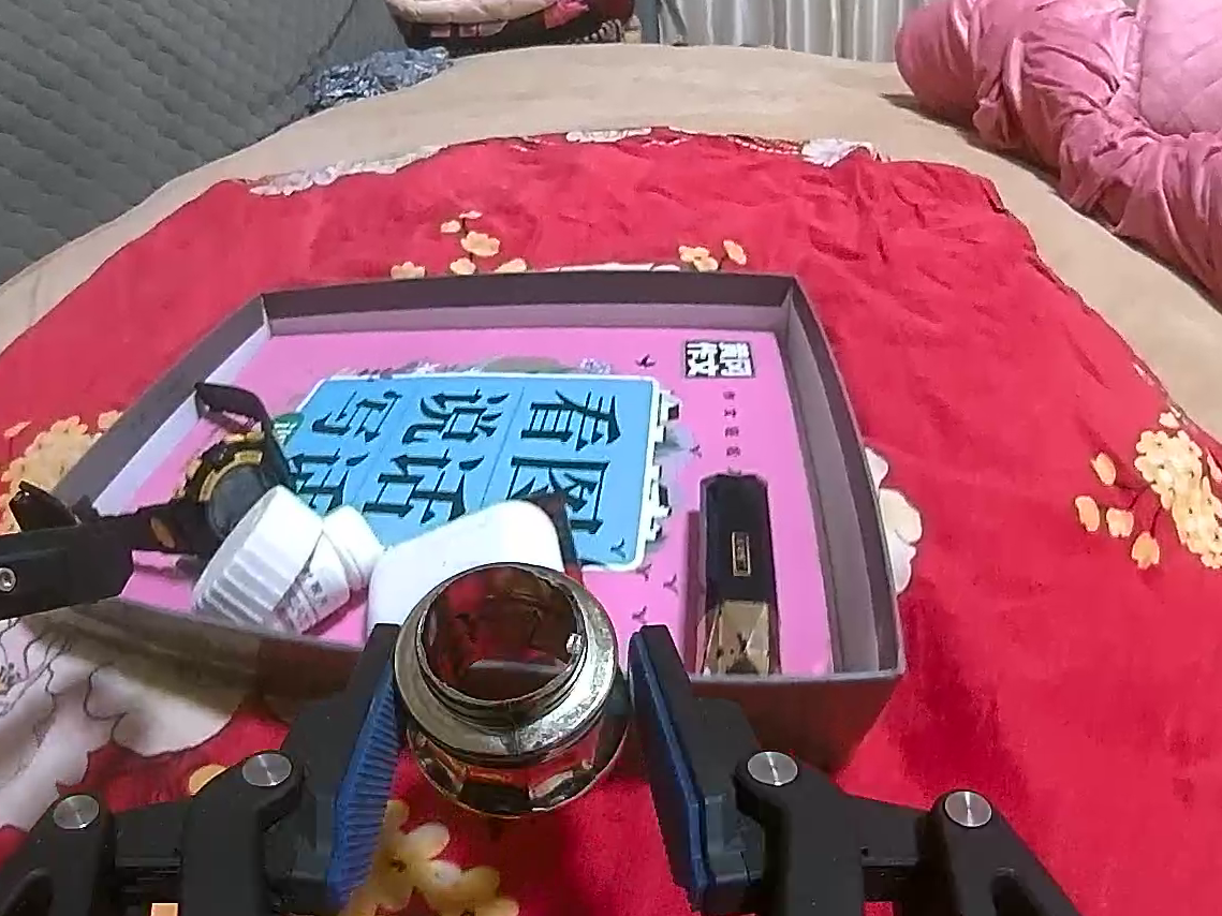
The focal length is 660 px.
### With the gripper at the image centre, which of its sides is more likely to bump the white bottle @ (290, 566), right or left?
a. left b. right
a

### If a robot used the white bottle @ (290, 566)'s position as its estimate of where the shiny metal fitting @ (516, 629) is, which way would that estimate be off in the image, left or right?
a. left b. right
a

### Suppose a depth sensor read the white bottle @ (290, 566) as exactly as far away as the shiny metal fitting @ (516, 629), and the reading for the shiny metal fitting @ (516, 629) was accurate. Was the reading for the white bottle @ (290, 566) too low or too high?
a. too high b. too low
b

